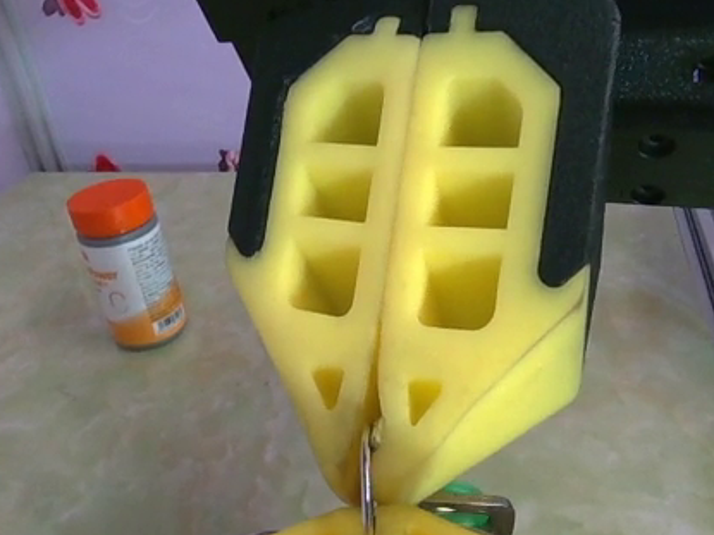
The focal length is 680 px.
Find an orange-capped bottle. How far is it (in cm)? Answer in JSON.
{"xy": [128, 262], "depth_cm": 43.5}
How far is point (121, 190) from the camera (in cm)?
43.8
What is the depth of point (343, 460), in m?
0.09
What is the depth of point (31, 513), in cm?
35.5
